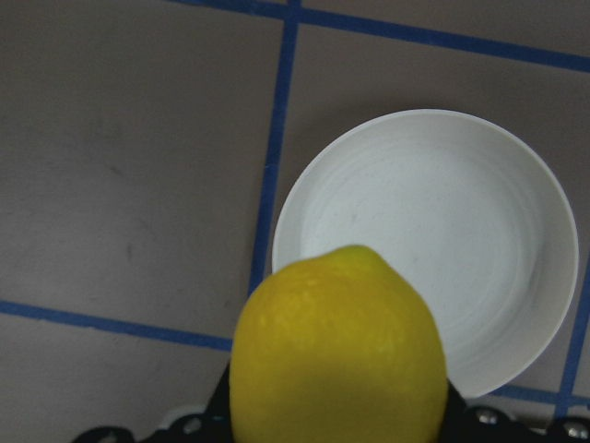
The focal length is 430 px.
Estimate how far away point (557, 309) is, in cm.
28.6
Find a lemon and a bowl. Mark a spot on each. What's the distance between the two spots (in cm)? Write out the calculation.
Lemon: at (338, 357), depth ≈ 11.0 cm
Bowl: at (435, 188), depth ≈ 29.5 cm
Difference across the image ≈ 10.1 cm
Depth difference = 29.5 − 11.0 = 18.5 cm
Distance = √(difference across the image² + depth difference²) = √(10.1² + 18.5²) = 21.1 cm
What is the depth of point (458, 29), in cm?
28.6
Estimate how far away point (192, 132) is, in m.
0.30
